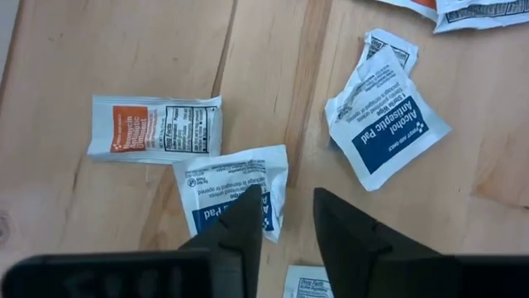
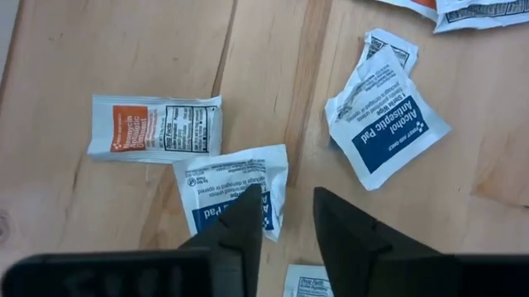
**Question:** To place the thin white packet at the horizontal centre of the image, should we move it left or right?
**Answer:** Left

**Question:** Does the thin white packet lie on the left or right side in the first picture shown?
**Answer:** Right

